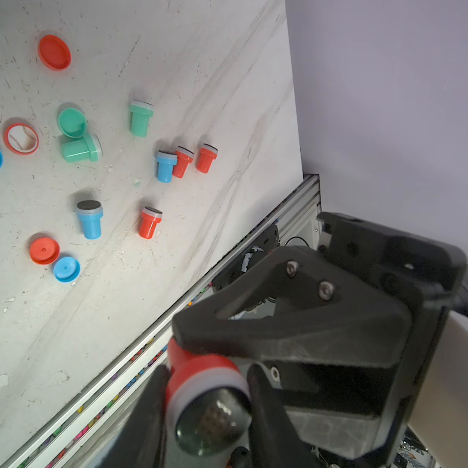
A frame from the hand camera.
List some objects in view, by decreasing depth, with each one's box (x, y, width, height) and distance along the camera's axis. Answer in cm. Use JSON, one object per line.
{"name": "blue round cap", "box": [53, 256, 28, 27], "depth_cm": 28.7}
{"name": "red round cap", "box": [29, 237, 31, 28], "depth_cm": 26.9}
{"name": "green round cap", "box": [57, 107, 30, 31], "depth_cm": 26.8}
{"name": "red round cap", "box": [38, 35, 33, 36], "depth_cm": 24.8}
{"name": "red round cap", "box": [4, 122, 35, 33], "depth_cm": 23.6}

